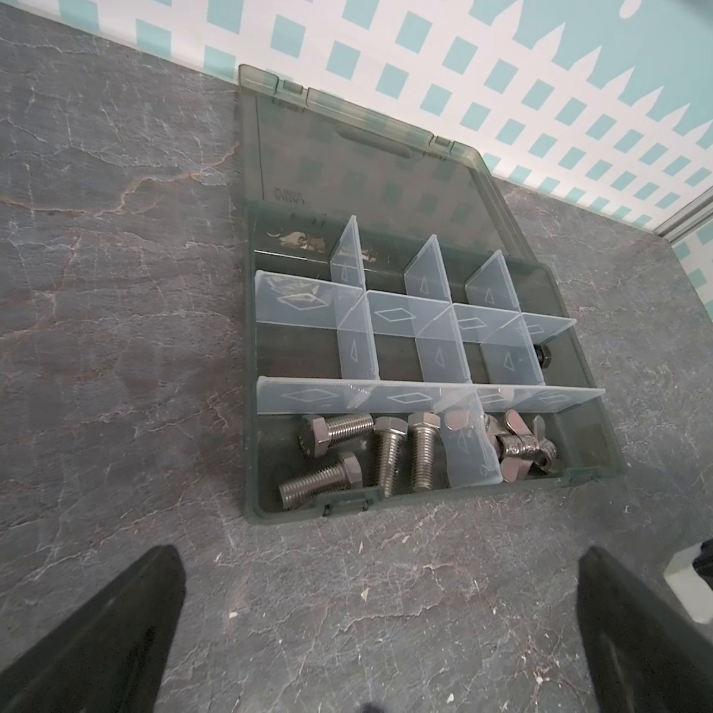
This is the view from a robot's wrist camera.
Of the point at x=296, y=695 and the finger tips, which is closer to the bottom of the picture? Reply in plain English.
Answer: The point at x=296, y=695 is nearer the bottom of the picture than the finger tips.
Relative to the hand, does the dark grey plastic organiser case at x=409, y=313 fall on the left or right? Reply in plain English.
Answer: Going by the photo, right.
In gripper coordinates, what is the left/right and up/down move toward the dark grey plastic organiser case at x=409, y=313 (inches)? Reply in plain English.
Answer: You'd move 1 in right and 1 in down.
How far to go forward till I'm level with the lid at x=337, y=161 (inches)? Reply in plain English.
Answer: Around 15 in forward.
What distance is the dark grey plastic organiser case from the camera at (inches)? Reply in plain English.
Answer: Somewhere near 12 in.
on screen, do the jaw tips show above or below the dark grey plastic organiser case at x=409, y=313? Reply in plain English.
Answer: The jaw tips appear below the dark grey plastic organiser case at x=409, y=313 in the 2D image.
